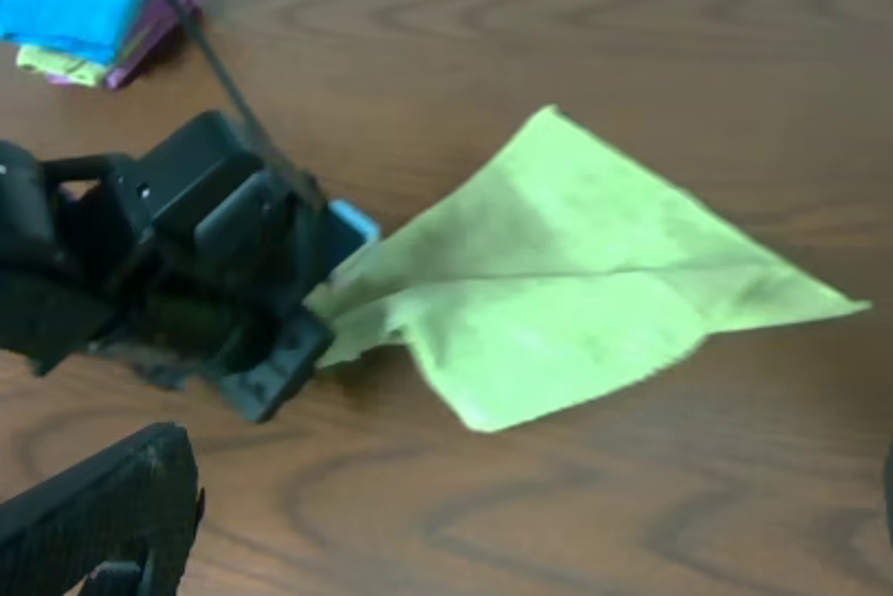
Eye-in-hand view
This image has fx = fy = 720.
distance gripper fingertips→the green cloth near 564,276? Measure in cm. Tell me briefly.
The fingertips are 42.5 cm from the green cloth near 564,276.
